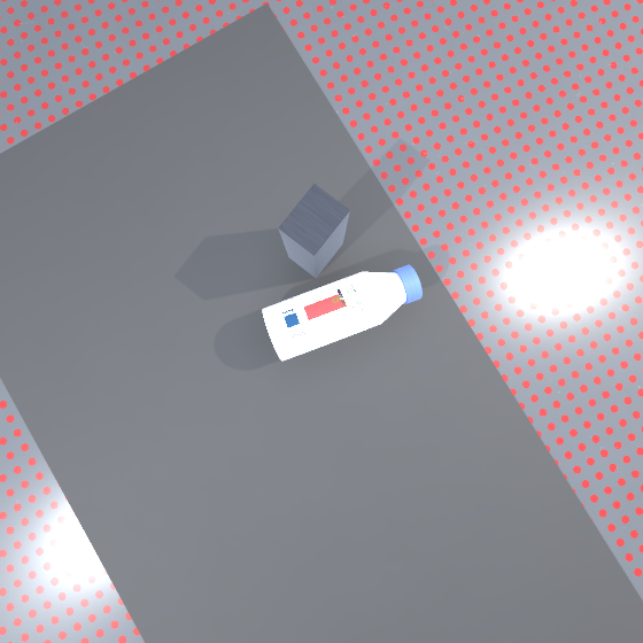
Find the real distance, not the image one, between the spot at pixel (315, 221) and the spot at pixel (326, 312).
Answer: around 7.0 cm
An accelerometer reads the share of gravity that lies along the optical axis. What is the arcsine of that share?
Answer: around 86 deg
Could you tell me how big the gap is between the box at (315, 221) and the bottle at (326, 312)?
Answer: around 1.2 cm
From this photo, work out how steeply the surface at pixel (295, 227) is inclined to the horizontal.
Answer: around 0 deg
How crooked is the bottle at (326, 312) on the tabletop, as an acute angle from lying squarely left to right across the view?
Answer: around 21 deg
